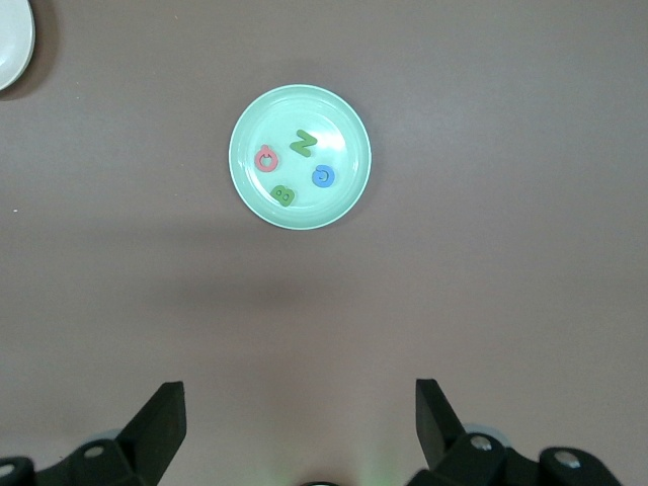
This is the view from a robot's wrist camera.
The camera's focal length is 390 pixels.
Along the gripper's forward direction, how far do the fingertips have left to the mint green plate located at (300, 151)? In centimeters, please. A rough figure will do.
42 centimeters
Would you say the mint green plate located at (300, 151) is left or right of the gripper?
left
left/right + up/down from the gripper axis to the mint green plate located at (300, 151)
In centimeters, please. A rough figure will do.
2 centimeters left, 15 centimeters up
